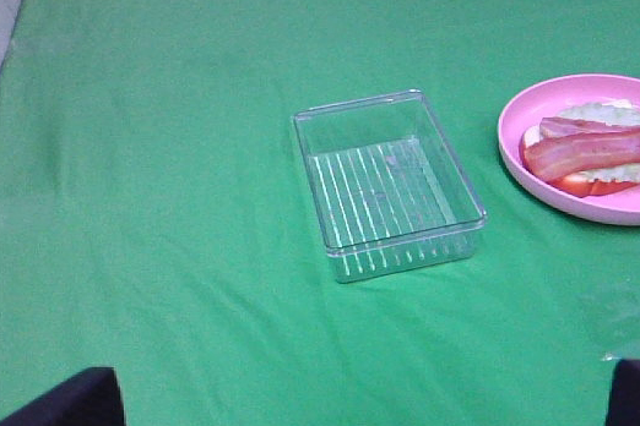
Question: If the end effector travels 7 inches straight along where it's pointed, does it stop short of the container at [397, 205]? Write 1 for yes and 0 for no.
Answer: 1

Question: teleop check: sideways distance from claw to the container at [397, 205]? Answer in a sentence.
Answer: The arm's lateral step to align the jaws with the container at [397, 205] is 1.5 inches to the right.

